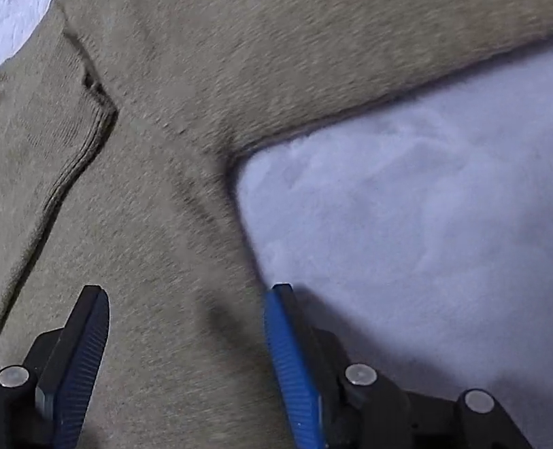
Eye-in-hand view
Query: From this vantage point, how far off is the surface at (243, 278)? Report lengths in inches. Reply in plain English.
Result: Seen from the camera, the surface at (243, 278) lies at a depth of 5.4in.
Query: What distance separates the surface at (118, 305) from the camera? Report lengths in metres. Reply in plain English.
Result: The z-distance from the camera to the surface at (118, 305) is 0.174m.
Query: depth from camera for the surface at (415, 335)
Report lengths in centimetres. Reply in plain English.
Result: The distance from the camera to the surface at (415, 335) is 10.9cm.
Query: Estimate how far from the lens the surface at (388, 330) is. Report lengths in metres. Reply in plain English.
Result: Seen from the camera, the surface at (388, 330) lies at a depth of 0.113m.
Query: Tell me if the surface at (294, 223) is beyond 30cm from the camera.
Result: No
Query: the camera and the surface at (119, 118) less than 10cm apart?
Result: No
